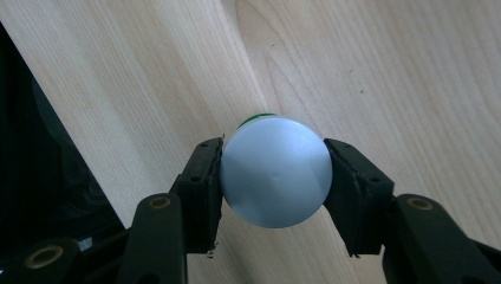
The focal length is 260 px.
What's the distance to the round cap from the camera position? No need to be exact. Write numbers in words.
Three inches

